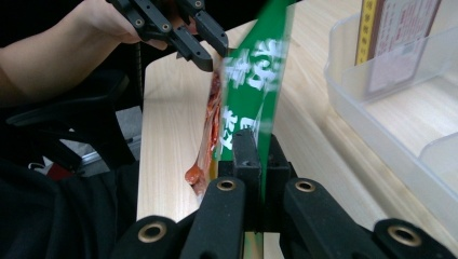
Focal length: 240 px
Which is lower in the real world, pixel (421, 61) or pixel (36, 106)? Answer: pixel (421, 61)
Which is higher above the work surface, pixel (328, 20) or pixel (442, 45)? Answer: pixel (442, 45)
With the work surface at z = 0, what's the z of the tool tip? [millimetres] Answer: approximately 135 millimetres
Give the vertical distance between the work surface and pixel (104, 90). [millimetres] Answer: approximately 49 millimetres
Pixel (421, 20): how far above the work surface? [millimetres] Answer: approximately 85 millimetres
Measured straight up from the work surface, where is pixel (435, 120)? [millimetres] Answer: approximately 0 millimetres
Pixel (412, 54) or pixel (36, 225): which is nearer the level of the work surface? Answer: pixel (36, 225)
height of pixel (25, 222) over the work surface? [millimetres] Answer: approximately 31 millimetres
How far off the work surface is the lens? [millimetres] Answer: approximately 221 millimetres
